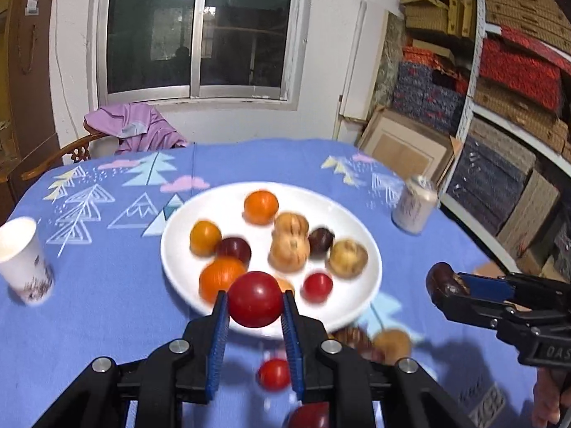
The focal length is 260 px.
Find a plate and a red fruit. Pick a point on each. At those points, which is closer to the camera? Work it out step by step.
Plate: at (175, 261), depth ~ 26.0 cm
Red fruit: at (255, 299), depth ~ 10.8 cm
Comparison: 10.8 < 26.0
Closer: red fruit
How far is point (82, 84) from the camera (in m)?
0.912
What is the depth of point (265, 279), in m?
0.116
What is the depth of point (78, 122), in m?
1.030
